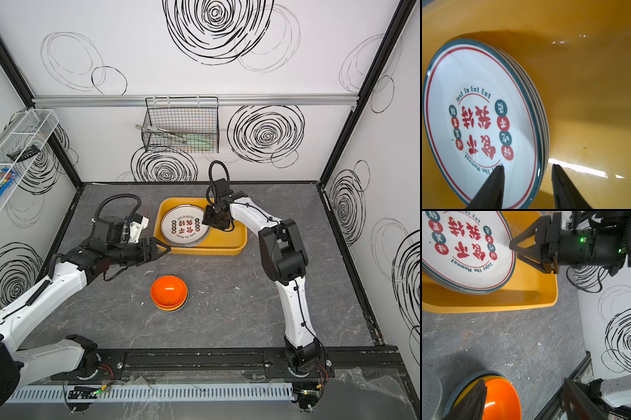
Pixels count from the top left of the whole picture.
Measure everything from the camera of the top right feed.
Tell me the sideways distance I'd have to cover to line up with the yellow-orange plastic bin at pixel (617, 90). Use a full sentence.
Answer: The lateral shift required before the jaws line up with the yellow-orange plastic bin at pixel (617, 90) is 8.0cm right.
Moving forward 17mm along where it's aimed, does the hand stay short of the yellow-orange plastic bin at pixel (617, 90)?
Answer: Yes.
